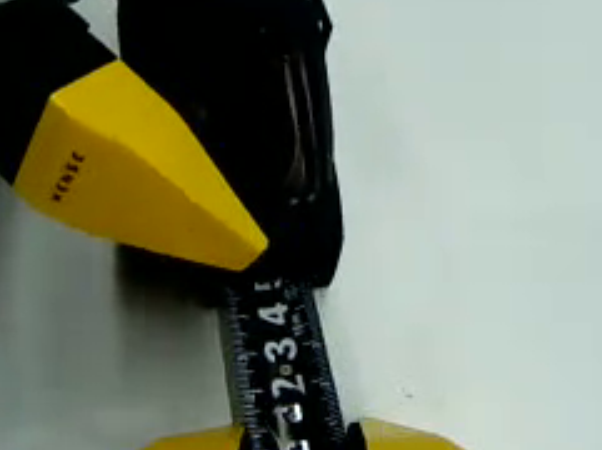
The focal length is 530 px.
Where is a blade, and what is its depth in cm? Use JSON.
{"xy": [283, 366], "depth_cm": 11.9}
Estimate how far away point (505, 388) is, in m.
0.124
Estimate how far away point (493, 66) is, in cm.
19.5
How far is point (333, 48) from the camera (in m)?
0.207
